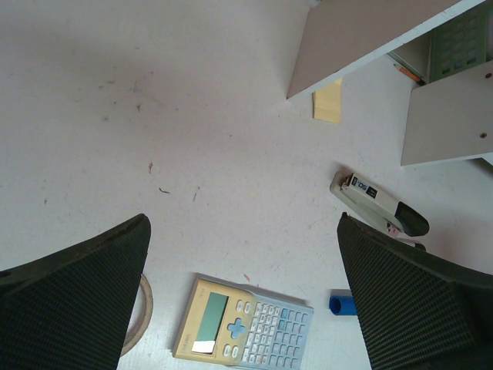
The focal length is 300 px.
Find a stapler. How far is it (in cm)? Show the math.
Pixel: (377, 203)
Endpoints: (333, 179), (421, 236)
Size in the image = sqrt((421 - 333)^2 + (236 - 179)^2) = 105 px
True size: about 15.2 cm
Distance from the camera = focal length * true size / size in the image = 300 * 15.2 / 105 = 43.4 cm
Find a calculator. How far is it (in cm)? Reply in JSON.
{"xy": [246, 332], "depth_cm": 33.1}
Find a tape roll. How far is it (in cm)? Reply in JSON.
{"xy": [145, 309], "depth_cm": 29.3}
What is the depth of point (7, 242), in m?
0.250
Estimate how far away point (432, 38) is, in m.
0.566
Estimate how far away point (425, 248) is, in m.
0.501
